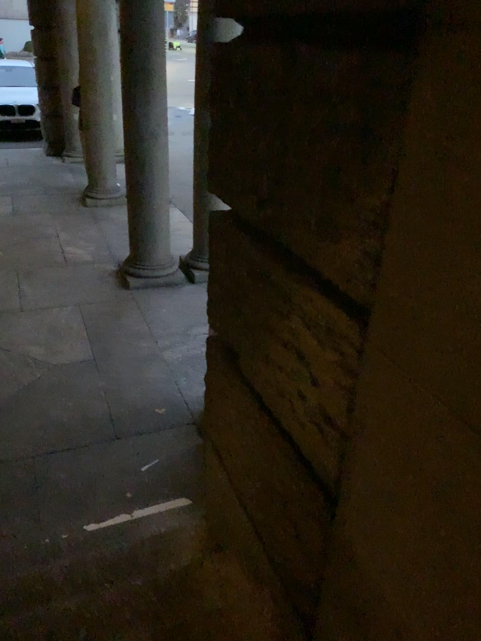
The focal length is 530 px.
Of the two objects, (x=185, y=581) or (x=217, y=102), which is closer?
(x=217, y=102)

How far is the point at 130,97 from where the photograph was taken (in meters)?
4.76

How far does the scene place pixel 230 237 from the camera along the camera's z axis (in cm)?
170

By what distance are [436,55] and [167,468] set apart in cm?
272

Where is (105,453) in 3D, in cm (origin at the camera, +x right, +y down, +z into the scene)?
(-80, 84, 318)

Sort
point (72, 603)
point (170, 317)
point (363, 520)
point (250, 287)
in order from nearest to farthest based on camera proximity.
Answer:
point (363, 520)
point (250, 287)
point (72, 603)
point (170, 317)

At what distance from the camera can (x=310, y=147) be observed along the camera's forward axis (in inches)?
45.2

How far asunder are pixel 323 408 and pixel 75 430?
2.50m

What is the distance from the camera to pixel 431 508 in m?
0.87

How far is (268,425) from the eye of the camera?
62.4 inches

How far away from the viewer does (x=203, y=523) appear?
2330 mm

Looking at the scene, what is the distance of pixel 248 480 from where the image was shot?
1.82m

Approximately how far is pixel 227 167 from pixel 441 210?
94 centimetres

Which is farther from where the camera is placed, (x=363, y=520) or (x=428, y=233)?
(x=363, y=520)

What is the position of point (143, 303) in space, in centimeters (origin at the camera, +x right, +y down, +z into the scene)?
(-91, -10, 497)

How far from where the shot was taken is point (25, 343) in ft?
14.0

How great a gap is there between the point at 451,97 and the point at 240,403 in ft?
4.09

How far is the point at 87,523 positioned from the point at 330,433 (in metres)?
1.80

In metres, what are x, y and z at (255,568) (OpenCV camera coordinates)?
(0.06, 0.91, 1.90)

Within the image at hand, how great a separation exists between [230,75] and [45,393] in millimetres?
2842

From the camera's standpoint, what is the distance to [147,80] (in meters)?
4.72

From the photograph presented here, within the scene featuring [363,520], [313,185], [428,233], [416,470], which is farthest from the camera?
[313,185]

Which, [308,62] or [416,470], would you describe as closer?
[416,470]
